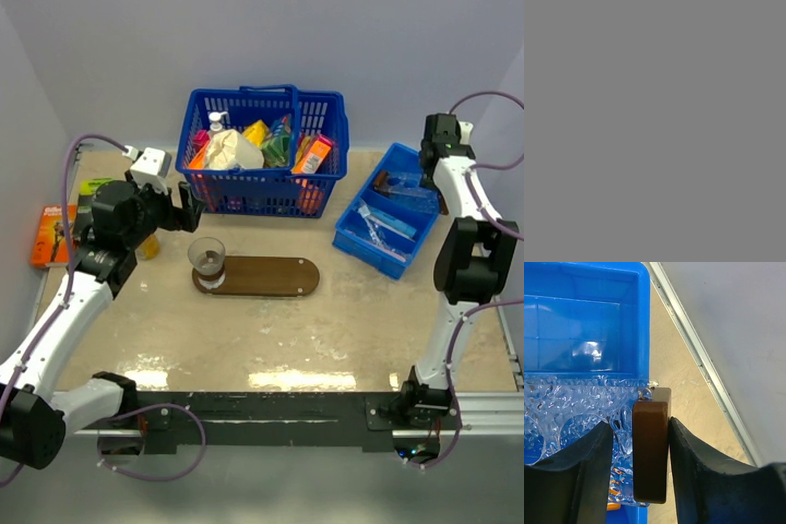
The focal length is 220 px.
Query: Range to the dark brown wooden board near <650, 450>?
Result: 11.7 cm
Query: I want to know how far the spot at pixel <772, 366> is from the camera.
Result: 26.1 cm
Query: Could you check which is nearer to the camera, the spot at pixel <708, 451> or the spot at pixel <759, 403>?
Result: the spot at pixel <708, 451>
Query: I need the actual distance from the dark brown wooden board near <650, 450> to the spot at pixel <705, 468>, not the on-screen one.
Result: 5.8 cm
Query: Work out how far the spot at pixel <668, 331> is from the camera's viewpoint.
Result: 27.8 cm
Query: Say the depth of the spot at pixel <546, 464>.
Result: 6.8 cm
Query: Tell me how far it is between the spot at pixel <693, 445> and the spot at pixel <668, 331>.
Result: 21.1 cm
